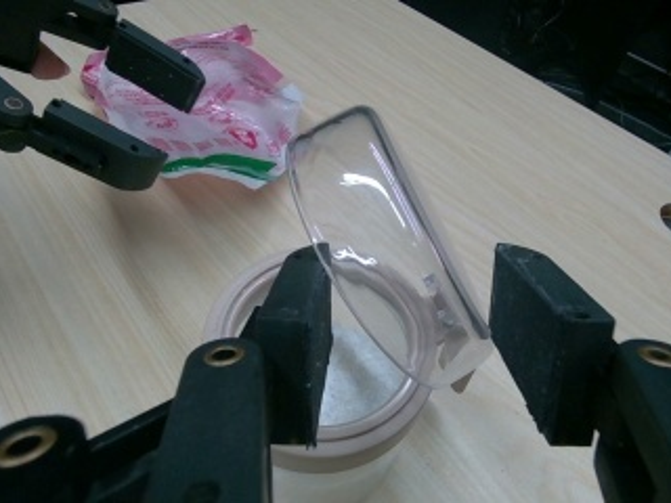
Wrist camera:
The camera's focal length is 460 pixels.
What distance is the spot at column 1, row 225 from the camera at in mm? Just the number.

297

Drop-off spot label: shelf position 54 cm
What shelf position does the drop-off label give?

The label gives a shelf position of 54 cm.

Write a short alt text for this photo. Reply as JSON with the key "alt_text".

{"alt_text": "Black gripper jaws around a clear plastic piece above an open round container on a wood-grain table"}

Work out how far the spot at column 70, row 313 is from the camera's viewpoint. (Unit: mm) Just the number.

259

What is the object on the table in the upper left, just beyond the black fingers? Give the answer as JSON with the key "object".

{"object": "pink and white plastic packet with a green stripe"}

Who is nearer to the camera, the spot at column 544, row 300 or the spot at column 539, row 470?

spot at column 544, row 300

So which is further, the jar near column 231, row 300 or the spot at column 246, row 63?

spot at column 246, row 63

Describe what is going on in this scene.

Black gripper jaws are positioned around a clear plastic piece that sits tilted over an open round container on a light wood-grain table. A pink and white plastic packet lies on the table behind it, with another set of black gripper fingers nearby at the upper left.

